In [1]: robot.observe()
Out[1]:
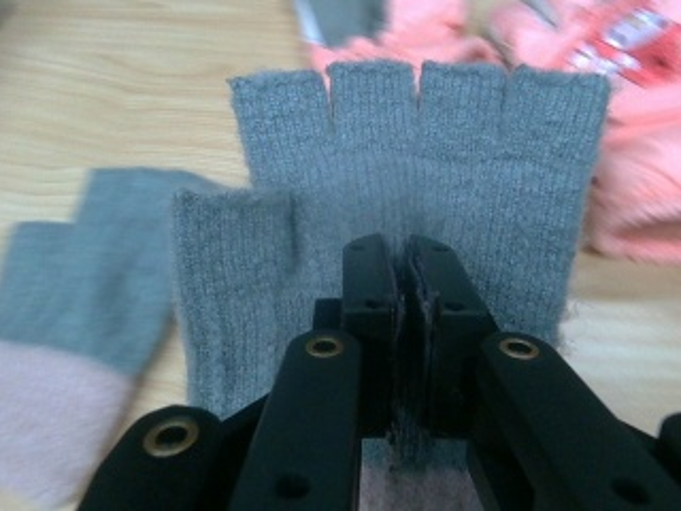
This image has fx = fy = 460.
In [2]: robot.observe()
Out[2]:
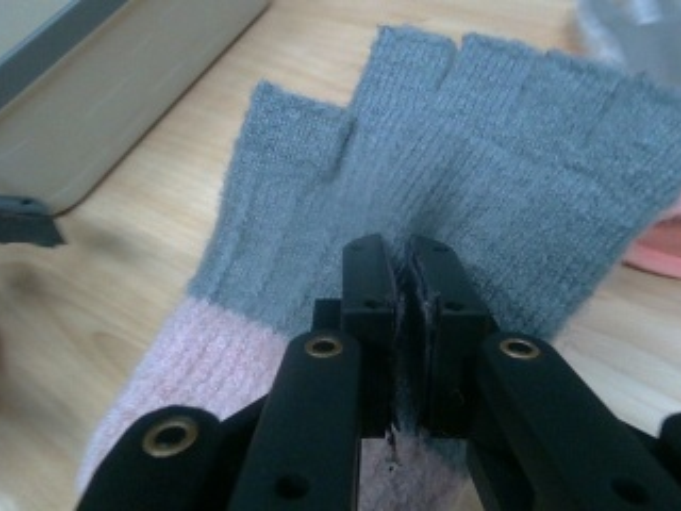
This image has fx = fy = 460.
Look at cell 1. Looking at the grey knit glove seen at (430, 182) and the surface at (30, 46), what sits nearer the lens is the grey knit glove seen at (430, 182).
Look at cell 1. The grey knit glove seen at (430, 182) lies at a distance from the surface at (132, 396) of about 15.8 cm.
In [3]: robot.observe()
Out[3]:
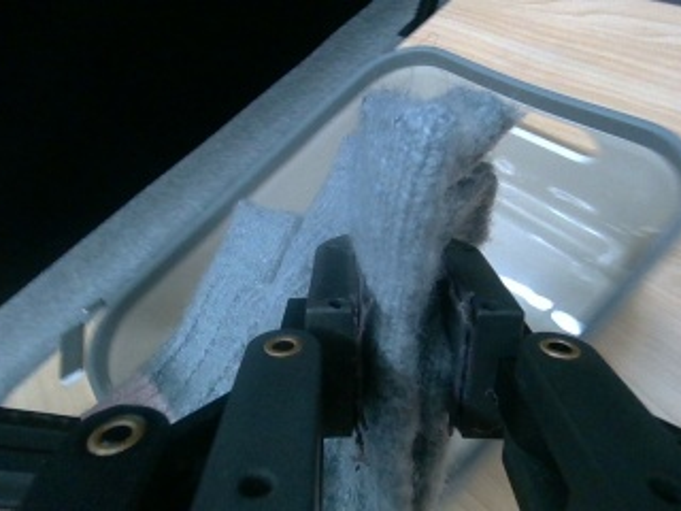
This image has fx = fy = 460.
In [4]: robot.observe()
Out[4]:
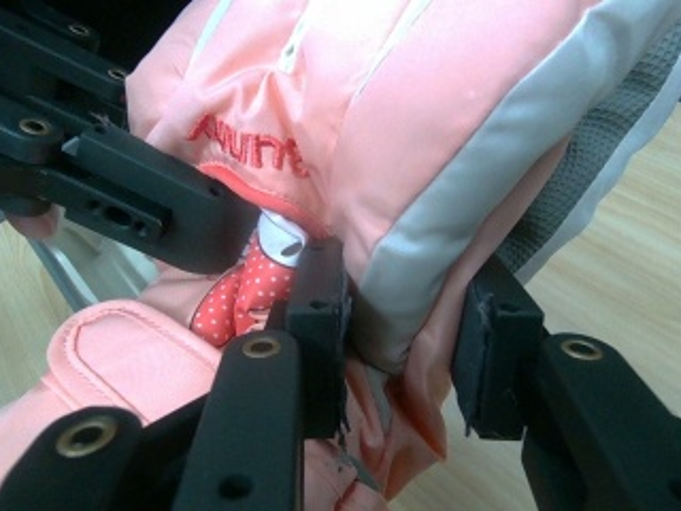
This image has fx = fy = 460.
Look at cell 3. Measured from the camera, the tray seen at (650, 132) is 19.3 cm away.
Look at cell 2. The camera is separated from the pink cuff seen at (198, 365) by 15.2 cm.
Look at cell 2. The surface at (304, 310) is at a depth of 13.5 cm.
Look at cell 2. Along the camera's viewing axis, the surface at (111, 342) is 23.2 cm out.
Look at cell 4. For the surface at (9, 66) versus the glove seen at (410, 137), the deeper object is the surface at (9, 66).
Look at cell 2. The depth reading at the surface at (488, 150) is 12.9 cm.
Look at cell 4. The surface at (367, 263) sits 8.4 cm from the camera.
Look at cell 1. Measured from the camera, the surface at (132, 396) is 19.8 cm away.
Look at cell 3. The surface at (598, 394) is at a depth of 6.1 cm.
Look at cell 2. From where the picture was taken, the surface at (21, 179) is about 25.1 cm away.
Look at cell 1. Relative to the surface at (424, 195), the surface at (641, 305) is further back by 7.7 cm.
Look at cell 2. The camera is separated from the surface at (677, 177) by 10.7 cm.
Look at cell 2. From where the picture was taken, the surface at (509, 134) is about 12.8 cm away.
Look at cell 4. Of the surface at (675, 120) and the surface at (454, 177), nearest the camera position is the surface at (454, 177).
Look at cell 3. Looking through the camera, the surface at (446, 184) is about 8.9 cm away.
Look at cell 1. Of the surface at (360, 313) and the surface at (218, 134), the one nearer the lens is the surface at (360, 313).
